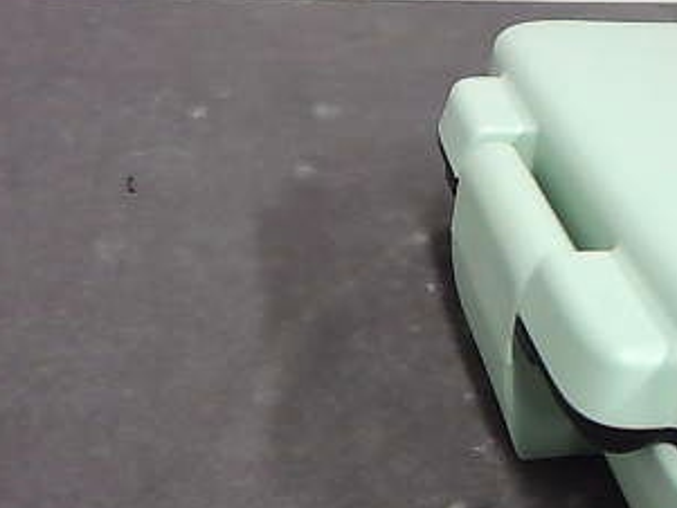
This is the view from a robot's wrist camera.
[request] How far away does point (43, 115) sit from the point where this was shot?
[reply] 51.9 centimeters
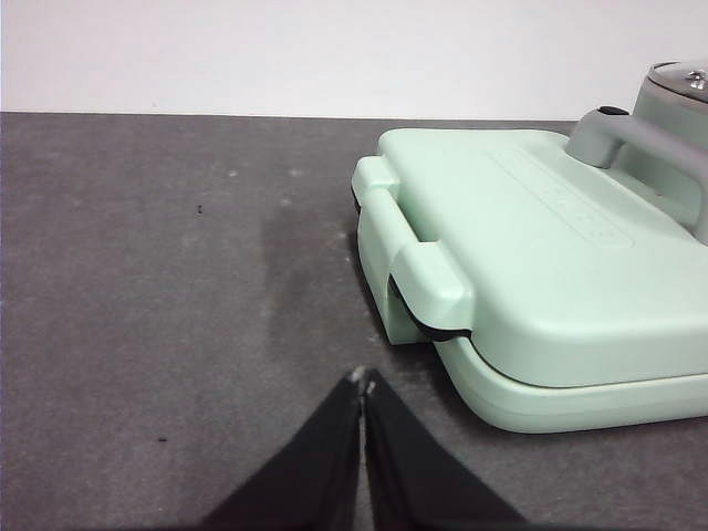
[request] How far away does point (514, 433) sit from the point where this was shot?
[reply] 26.4 centimeters
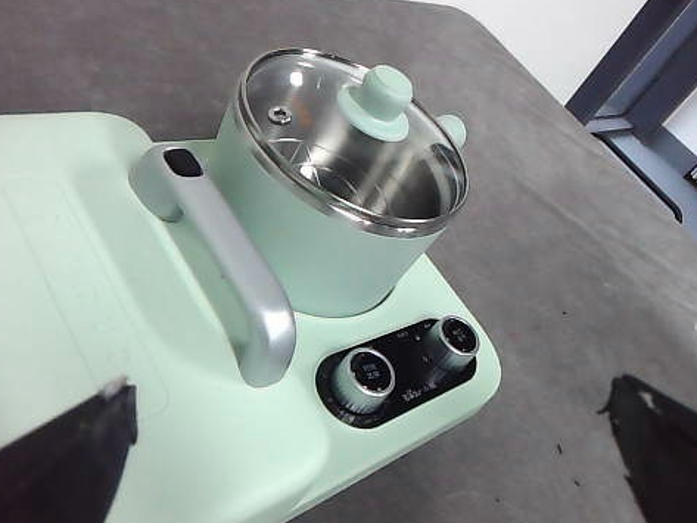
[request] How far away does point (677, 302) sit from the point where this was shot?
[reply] 76.2 centimeters
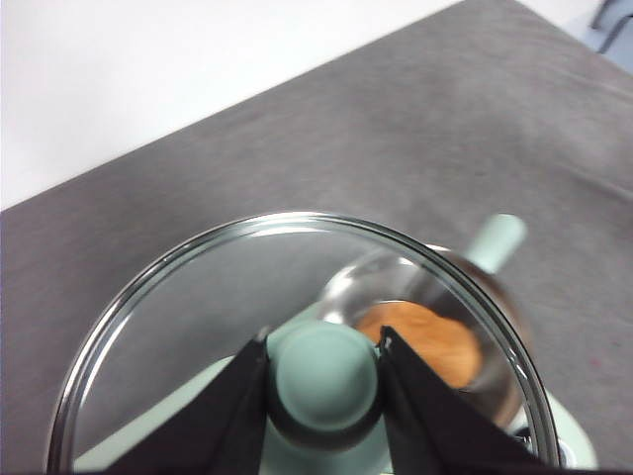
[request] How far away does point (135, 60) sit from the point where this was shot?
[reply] 46.3 centimeters
